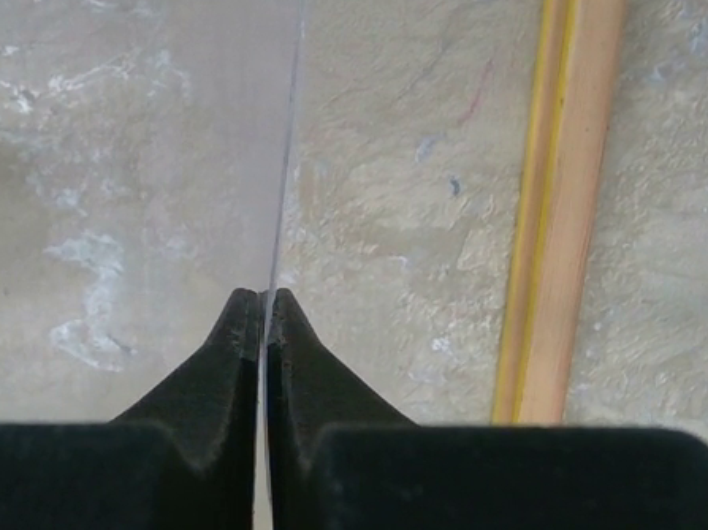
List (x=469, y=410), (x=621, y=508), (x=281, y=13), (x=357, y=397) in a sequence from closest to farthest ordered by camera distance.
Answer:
(x=621, y=508)
(x=357, y=397)
(x=281, y=13)
(x=469, y=410)

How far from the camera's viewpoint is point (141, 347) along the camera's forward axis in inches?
10.68

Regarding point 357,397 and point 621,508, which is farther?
point 357,397

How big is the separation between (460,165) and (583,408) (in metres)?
0.105

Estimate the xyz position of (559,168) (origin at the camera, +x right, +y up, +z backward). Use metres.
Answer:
(0.069, 0.033, -0.242)

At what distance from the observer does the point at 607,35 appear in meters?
0.229

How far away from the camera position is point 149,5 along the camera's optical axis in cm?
23.0

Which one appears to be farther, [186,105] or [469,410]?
[469,410]

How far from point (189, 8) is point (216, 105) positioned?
34 millimetres

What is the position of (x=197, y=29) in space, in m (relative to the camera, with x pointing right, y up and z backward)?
(-0.055, 0.082, -0.232)

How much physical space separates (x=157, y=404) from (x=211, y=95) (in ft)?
0.583

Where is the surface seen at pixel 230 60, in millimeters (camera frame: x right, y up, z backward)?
(-44, 72, -235)

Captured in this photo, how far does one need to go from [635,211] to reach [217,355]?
0.189m

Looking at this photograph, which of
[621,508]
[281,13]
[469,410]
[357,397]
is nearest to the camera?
[621,508]

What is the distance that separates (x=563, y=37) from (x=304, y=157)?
94 millimetres

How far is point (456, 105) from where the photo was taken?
238 millimetres

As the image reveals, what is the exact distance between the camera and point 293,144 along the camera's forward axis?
244 millimetres

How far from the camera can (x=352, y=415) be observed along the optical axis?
0.082 meters

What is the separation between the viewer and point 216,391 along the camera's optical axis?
0.289ft

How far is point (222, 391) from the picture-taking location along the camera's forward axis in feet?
0.289

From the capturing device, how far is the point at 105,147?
246 millimetres

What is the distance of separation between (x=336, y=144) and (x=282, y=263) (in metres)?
0.049
